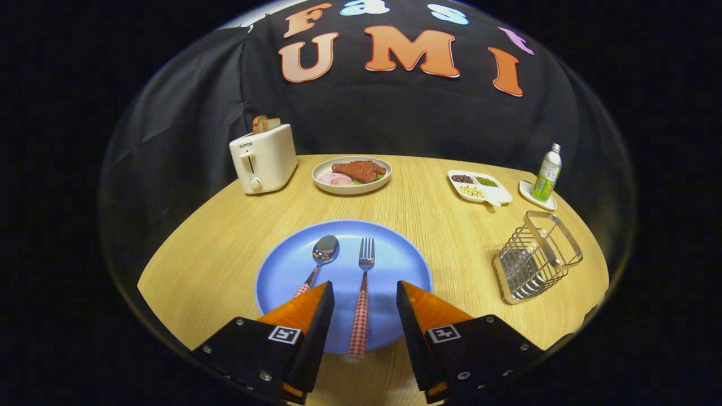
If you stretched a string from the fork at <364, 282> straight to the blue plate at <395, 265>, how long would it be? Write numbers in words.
Fifty millimetres.

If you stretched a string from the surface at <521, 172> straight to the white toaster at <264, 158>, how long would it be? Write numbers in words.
Eight hundred sixty-seven millimetres.

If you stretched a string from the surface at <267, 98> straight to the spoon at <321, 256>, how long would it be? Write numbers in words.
Nine hundred six millimetres.

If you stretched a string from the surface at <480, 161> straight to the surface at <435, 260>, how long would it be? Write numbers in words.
Six hundred sixty millimetres.

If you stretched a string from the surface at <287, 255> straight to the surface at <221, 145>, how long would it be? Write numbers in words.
Eight hundred fifty-six millimetres.

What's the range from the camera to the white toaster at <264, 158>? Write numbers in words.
Three hundred sixty millimetres.

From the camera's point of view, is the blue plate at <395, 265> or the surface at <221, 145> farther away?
The surface at <221, 145>.

